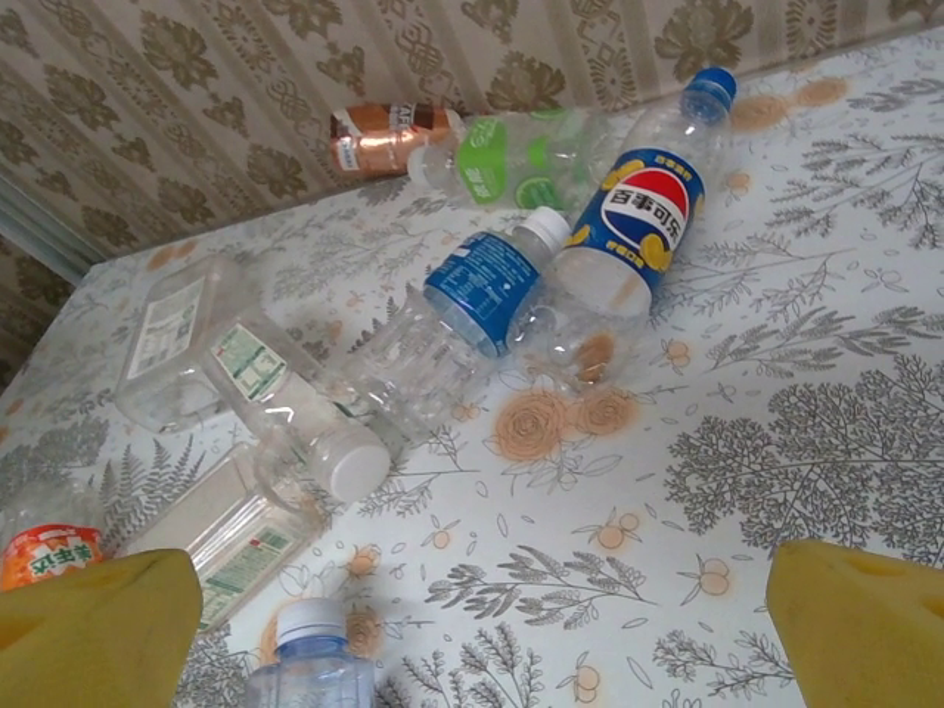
Width of the plastic bottle at x=605, y=276 greater than 10 centimetres? Answer yes or no. Answer: No.
Tell me: the plastic bottle at x=605, y=276 or the orange-label bottle at x=53, y=549, which is nearer the camera? Answer: Between the orange-label bottle at x=53, y=549 and the plastic bottle at x=605, y=276, the nearer to the camera turns out to be the plastic bottle.
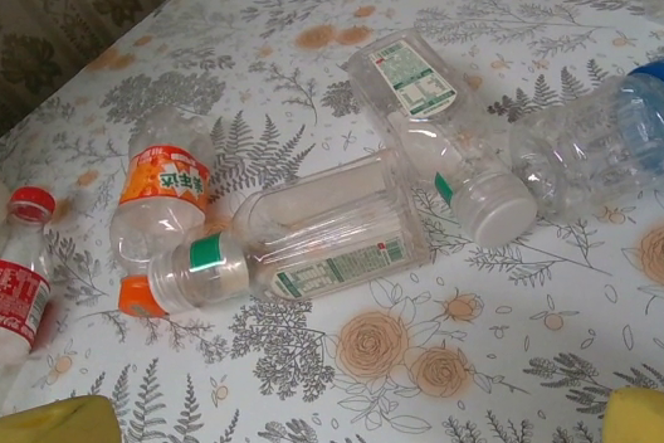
Width of the white cap at x=494, y=209 greater than 2 centimetres? Answer yes or no. Answer: Yes.
Tell me: the white cap at x=494, y=209 or the orange-label bottle at x=165, y=171, which is nearer the camera? Answer: Between the orange-label bottle at x=165, y=171 and the white cap at x=494, y=209, the nearer to the camera turns out to be the white cap.
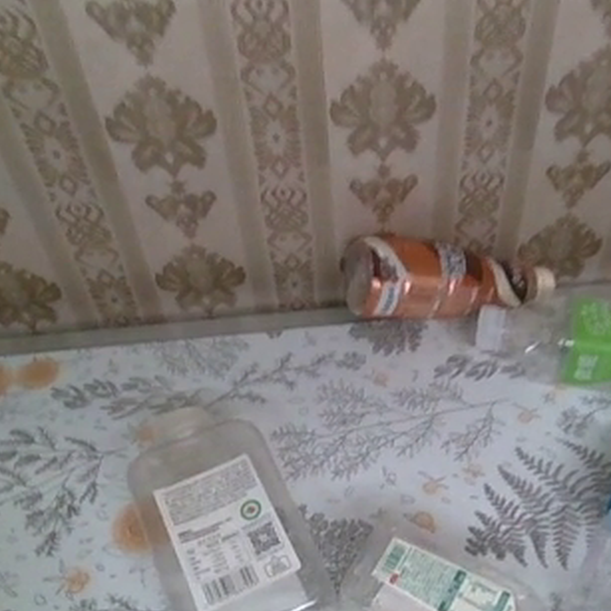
Width of the red-and-tan labelled bottle at x=410, y=279 greater than 6.8 centimetres? Answer yes or no. Answer: No.
